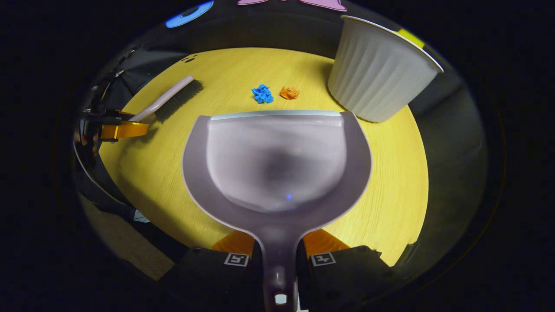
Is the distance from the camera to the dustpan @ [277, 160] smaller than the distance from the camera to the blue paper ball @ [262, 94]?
yes

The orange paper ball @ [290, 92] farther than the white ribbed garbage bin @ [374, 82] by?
~9.1 cm

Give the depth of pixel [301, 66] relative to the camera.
~33.4 cm

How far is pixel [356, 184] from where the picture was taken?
~12.6 cm

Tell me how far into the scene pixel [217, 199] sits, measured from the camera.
~13.4 cm

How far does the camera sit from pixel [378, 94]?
~17.6 cm

